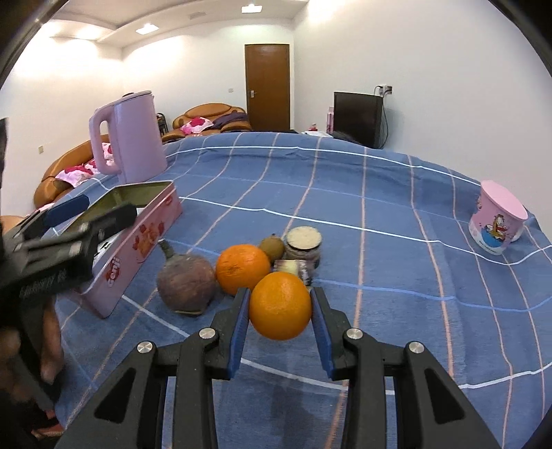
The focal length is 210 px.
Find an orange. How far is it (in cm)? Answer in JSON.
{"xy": [280, 309], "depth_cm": 10.1}
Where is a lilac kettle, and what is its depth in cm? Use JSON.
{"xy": [133, 130], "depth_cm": 34.6}
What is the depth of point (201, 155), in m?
0.443
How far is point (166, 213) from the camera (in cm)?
25.2
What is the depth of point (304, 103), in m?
3.179
